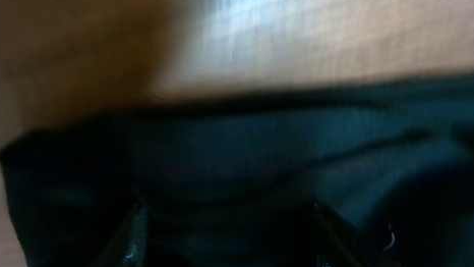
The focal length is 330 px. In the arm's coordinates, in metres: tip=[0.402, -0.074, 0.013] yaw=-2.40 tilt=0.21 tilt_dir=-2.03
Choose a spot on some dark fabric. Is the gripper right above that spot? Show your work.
Dark fabric: at (422, 155)
Spot straight below the gripper: (217, 179)
Error right in the image ≈ 0.076 m
Error up in the image ≈ 0.002 m
Image right, in the arm's axes = (cos(yaw), sin(yaw)) = (cos(-2.40), sin(-2.40)) = (-0.737, -0.675)
Image up, in the arm's axes = (-sin(yaw), cos(yaw)) = (0.675, -0.737)
Move = error right × image right + error up × image up = 0.076 × (-0.737, -0.675) + 0.002 × (0.675, -0.737) = (-0.055, -0.053) m
Goal = tip + move = (0.402, -0.074) + (-0.055, -0.053) = (0.347, -0.127) m
Distance to move = √((-0.055)² + (-0.053)²) = 0.076 m
Lined up (within 0.02 m)? 0.076 ≥ 0.02, so no
